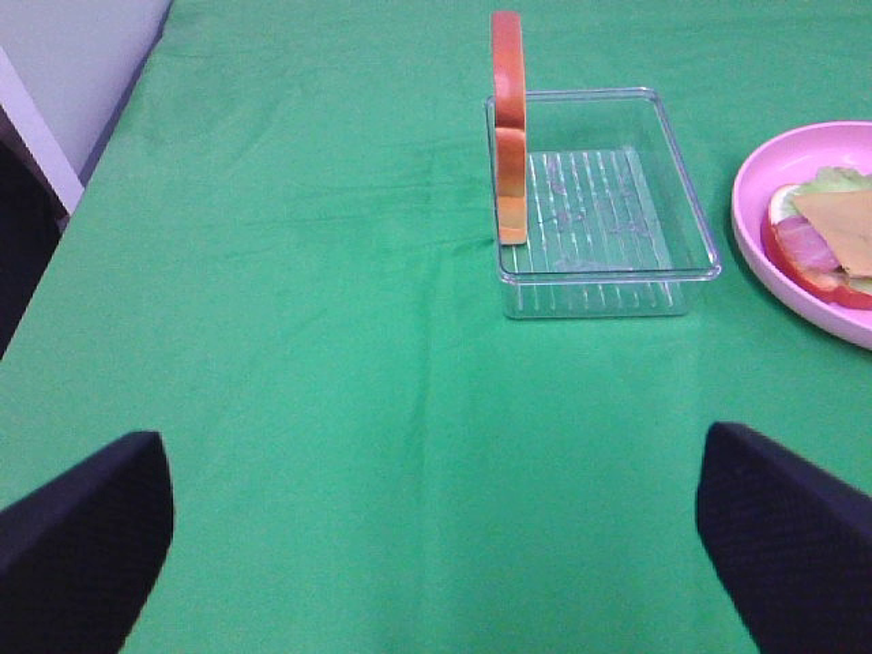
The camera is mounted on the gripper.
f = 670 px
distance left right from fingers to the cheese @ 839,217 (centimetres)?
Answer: 27.2 centimetres to the right
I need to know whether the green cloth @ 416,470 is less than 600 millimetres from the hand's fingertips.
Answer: yes
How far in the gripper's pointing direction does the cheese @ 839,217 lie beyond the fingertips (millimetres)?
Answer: 331 millimetres
